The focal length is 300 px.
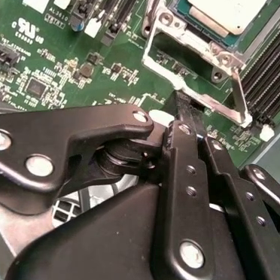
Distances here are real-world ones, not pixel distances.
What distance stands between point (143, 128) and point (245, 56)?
0.118m

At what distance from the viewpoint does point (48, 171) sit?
0.071 m

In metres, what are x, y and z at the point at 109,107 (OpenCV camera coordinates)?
(-0.011, -0.012, 0.111)

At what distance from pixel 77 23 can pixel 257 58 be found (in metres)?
0.117

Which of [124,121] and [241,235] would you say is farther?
[124,121]

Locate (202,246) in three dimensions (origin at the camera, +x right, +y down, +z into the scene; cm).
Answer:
(1.4, 2.4, 6.7)

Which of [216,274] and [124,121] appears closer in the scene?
[216,274]

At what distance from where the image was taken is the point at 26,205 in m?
0.069

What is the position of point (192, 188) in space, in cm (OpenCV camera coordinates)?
(1.5, 1.4, 8.6)

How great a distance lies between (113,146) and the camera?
0.109 meters

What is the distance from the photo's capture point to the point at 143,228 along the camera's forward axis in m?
0.073

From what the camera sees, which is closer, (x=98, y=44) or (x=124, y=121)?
(x=124, y=121)

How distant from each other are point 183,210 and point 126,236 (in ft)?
0.052

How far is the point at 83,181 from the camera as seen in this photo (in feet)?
0.349

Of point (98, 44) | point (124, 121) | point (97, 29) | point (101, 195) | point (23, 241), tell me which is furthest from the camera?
point (101, 195)

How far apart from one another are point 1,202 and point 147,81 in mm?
148

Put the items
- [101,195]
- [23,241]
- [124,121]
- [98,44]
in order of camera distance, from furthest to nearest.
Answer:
1. [101,195]
2. [98,44]
3. [124,121]
4. [23,241]

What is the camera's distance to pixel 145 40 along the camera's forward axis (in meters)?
0.190

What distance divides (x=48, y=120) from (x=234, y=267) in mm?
64

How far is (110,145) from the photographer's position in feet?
0.358

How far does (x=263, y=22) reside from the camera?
180 mm

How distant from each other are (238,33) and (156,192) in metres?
0.134

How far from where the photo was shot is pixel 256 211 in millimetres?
88
